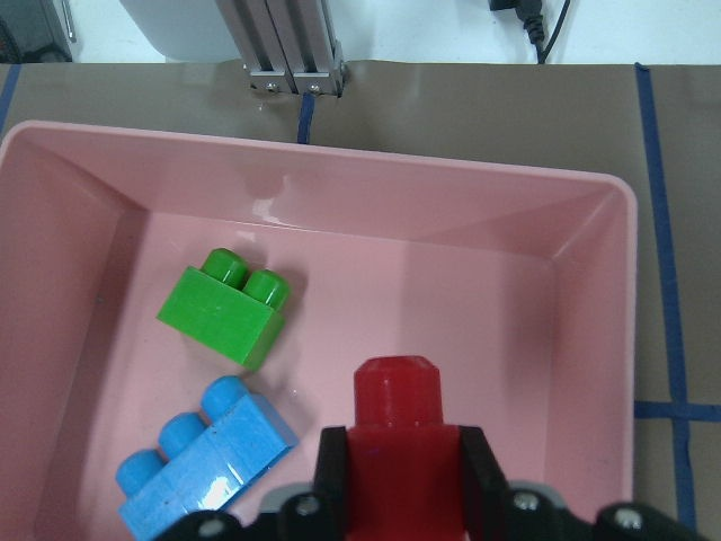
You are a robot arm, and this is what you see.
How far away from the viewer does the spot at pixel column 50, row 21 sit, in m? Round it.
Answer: 0.50 m
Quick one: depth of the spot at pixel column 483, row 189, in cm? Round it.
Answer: 27 cm
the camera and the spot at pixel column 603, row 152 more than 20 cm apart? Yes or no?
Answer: Yes
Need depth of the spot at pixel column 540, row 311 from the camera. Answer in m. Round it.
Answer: 0.33 m
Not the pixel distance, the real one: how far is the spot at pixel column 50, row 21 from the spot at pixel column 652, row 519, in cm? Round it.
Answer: 61 cm
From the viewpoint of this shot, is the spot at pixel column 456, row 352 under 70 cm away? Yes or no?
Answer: Yes
